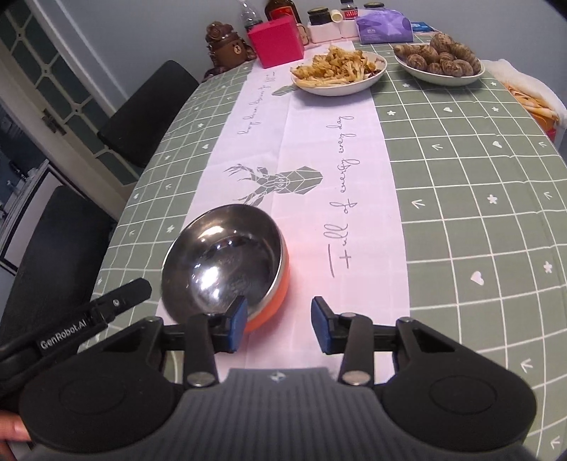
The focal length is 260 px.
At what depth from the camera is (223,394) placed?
0.163 ft

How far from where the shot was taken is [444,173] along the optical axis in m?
0.275

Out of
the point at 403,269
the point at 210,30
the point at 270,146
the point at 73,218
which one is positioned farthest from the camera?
the point at 210,30

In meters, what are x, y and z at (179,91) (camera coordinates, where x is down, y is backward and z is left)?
(-0.460, -0.693, 0.312)

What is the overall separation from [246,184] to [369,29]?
559 mm

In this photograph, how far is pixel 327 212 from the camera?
30.4 cm

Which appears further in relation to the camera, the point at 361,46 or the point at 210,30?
the point at 210,30

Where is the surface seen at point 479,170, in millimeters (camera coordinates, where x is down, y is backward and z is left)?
(-86, -258, -252)

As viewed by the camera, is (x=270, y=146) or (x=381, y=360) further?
(x=270, y=146)

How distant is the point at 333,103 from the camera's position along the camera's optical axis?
422 mm

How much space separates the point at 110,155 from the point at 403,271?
5.981 feet

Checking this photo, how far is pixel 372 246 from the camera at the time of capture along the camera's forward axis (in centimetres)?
26.1

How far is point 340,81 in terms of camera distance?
1.268ft

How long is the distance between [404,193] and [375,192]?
3.5 centimetres

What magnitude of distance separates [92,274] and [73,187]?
1.545 metres

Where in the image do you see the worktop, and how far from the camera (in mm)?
(461, 184), 259 mm

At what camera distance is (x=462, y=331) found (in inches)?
7.32

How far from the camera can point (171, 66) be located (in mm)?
680
